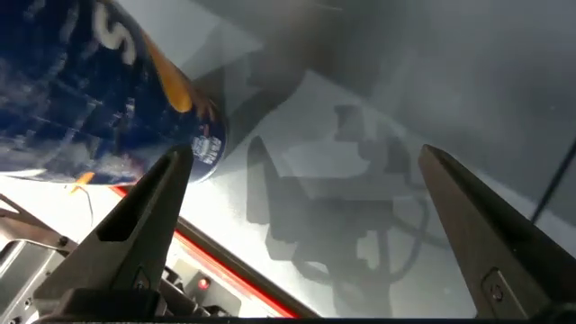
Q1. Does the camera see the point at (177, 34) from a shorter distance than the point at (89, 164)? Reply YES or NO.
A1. NO

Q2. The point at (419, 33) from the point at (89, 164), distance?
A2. The segment joining the point at (419, 33) and the point at (89, 164) has a length of 23.7 centimeters.

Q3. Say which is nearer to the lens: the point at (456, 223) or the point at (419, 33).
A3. Of the two, the point at (456, 223) and the point at (419, 33), the one nearest the camera is the point at (456, 223).

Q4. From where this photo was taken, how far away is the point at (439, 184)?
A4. The point at (439, 184) lies at roughly 10.8 centimeters from the camera.

